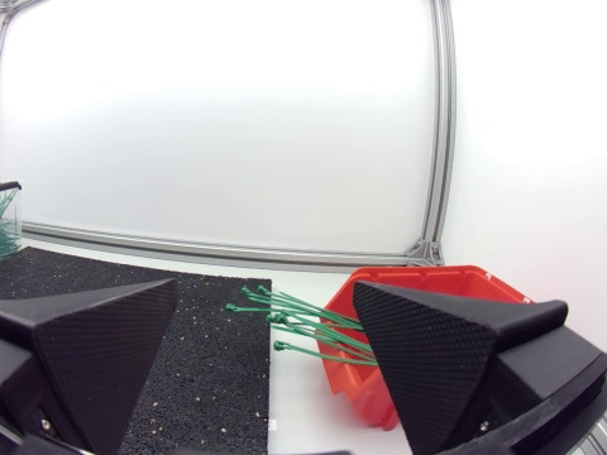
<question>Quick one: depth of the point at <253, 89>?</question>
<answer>Close to 546 mm.</answer>
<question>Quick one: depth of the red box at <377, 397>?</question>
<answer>Close to 212 mm.</answer>
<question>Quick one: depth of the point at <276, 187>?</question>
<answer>Close to 612 mm.</answer>
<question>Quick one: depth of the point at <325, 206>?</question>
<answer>Close to 637 mm.</answer>
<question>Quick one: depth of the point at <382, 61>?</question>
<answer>Close to 560 mm.</answer>
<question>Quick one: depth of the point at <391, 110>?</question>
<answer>Close to 595 mm.</answer>
